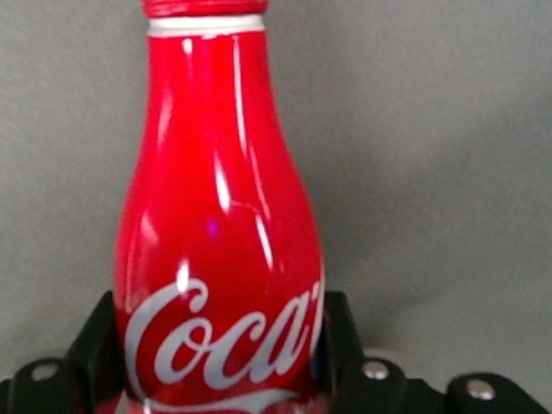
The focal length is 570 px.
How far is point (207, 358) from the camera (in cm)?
11.6
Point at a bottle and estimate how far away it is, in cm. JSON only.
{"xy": [219, 255], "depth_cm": 11.4}
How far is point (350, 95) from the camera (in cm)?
16.0
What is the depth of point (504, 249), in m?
0.167
